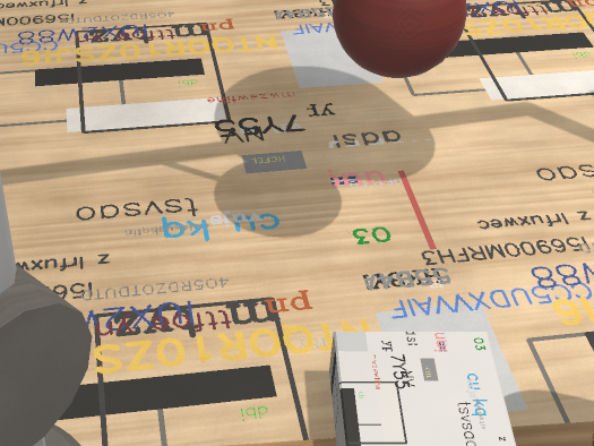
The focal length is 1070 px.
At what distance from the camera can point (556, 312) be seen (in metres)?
0.496

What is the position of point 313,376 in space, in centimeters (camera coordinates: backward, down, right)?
(-45.9, 6.6, 0.7)

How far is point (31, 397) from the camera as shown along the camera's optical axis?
0.303 m

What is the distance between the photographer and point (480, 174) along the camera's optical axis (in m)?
0.568

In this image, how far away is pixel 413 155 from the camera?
1.895ft

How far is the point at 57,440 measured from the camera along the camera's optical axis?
38.1 cm

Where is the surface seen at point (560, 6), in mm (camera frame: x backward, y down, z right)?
(-703, -141, 171)

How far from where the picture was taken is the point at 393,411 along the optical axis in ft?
1.350

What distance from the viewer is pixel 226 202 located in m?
0.541

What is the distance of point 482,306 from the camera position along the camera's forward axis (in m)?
0.497

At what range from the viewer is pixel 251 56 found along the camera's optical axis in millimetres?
642
